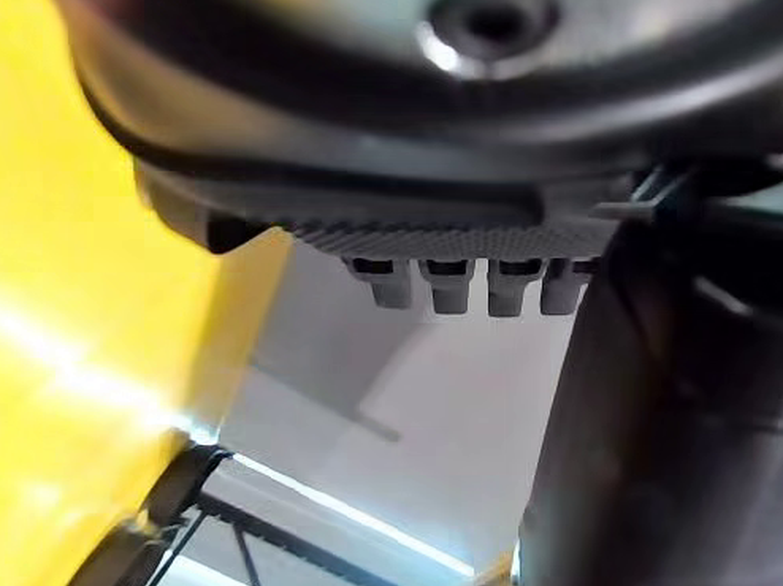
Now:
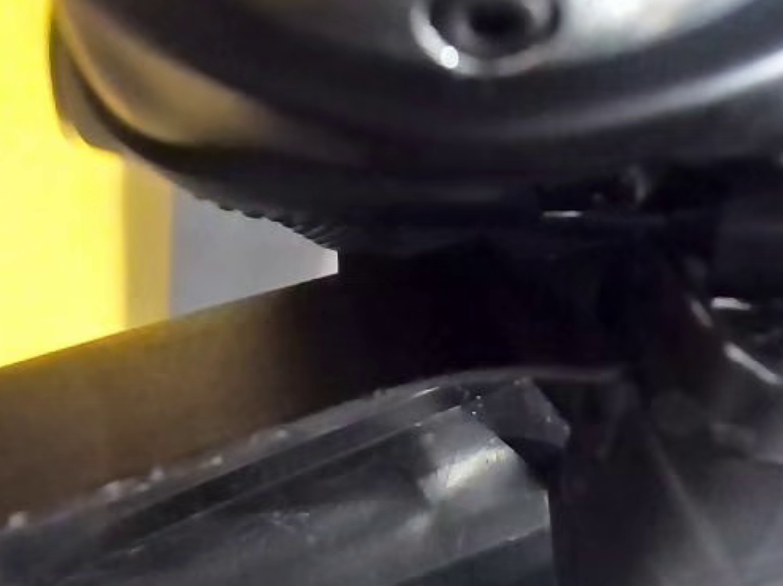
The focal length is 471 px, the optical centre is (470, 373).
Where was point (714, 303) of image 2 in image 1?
moved
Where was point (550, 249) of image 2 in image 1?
moved
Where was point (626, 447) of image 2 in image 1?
moved
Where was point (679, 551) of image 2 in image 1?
moved
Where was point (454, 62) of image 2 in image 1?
moved
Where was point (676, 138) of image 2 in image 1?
on the gripper
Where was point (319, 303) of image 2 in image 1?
moved
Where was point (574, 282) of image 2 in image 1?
moved
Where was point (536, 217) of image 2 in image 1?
moved
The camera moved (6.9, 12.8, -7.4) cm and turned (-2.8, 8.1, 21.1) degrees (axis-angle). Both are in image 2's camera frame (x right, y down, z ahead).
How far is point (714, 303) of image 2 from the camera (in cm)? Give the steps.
Match in image 1: it moved, so can't triangulate
Estimated depth ≈ 6.1 cm
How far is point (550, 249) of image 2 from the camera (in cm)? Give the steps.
Match in image 1: it moved, so can't triangulate
Estimated depth ≈ 6.9 cm
